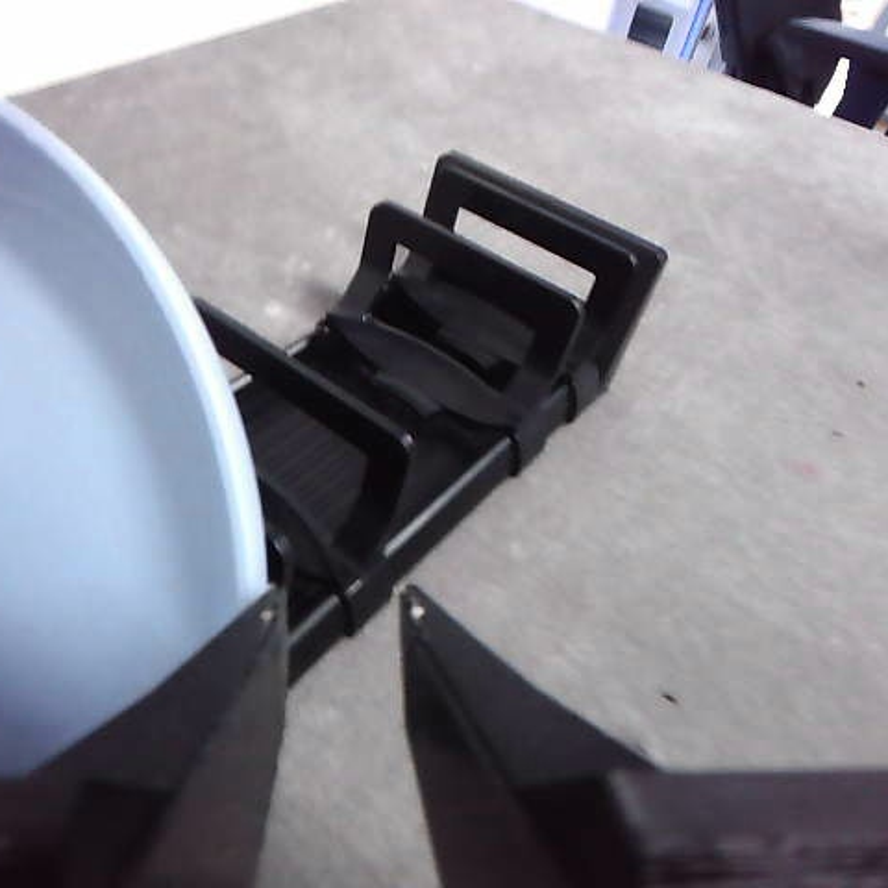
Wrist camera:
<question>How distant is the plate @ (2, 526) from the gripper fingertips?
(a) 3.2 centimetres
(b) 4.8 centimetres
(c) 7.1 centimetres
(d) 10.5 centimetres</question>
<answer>(d) 10.5 centimetres</answer>
